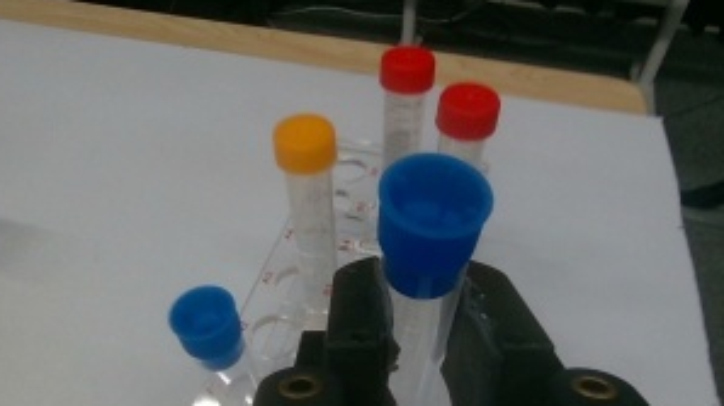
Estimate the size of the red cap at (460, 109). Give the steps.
Physical size ≈ 1.9 cm
Edge pixels: (438, 105), (495, 116)
Size in the image = √((495 - 438)² + (116 - 105)²) = 58 px
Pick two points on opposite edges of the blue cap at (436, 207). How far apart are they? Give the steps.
Physical size ≈ 2.1 cm
Edge pixels: (436, 154), (436, 295)
Size in the image = 295 - 154 = 141 px
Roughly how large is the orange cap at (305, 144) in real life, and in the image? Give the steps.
Physical size ≈ 1.9 cm
Edge pixels: (275, 144), (334, 144)
Size in the image = 334 - 275 = 59 px
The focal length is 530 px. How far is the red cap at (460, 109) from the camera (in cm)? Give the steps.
Distance = focal length × physical size / size in the image = 530 × 1.9 / 58 = 17.4 cm
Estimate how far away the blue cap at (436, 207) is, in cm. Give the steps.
Distance = focal length × physical size / size in the image = 530 × 2.1 / 141 = 7.9 cm
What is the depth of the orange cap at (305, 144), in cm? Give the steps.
Distance = focal length × physical size / size in the image = 530 × 1.9 / 59 = 17.1 cm
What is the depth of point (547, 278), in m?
0.29
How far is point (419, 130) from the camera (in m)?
0.22
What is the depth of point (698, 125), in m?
1.51
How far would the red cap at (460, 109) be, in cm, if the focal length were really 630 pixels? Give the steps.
Distance = focal length × physical size / size in the image = 630 × 1.9 / 58 = 20.6 cm
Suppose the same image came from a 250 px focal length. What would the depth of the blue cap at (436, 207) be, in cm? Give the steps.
Distance = focal length × physical size / size in the image = 250 × 2.1 / 141 = 3.7 cm
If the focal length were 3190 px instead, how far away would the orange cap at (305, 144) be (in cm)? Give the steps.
Distance = focal length × physical size / size in the image = 3190 × 1.9 / 59 = 102.7 cm
